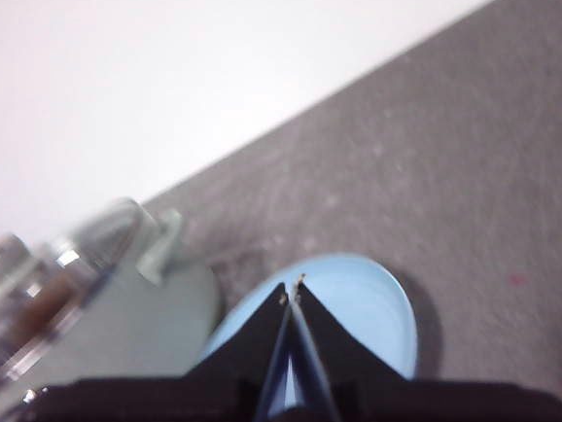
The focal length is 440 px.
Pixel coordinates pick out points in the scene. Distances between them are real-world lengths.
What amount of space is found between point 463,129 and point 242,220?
1.001ft

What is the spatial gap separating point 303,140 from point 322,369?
627 mm

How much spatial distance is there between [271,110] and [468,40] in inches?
13.94

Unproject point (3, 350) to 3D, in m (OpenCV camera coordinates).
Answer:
(-0.277, 0.140, 0.446)

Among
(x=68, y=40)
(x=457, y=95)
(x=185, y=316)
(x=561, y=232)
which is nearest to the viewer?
(x=561, y=232)

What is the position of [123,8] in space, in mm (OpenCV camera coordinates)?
(-260, -337, 736)

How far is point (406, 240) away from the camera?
1.229 ft

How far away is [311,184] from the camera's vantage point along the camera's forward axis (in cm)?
56.4

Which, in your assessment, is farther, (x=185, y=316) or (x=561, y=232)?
(x=185, y=316)

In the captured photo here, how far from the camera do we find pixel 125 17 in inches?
29.28

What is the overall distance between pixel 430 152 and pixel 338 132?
0.201 meters

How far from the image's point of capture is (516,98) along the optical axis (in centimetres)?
42.9

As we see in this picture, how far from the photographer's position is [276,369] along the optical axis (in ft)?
0.312

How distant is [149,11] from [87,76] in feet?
0.605

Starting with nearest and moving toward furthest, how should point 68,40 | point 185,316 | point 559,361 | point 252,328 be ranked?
point 252,328, point 559,361, point 185,316, point 68,40

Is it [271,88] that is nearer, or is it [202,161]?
[271,88]

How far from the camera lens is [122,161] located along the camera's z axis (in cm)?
93.7

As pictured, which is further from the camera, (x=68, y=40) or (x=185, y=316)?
(x=68, y=40)

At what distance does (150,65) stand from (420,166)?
1.827ft

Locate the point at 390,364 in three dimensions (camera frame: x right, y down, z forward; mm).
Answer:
(72, 101, 289)

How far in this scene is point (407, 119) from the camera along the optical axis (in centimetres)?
53.6

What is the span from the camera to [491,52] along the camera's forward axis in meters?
0.532

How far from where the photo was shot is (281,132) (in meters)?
0.787
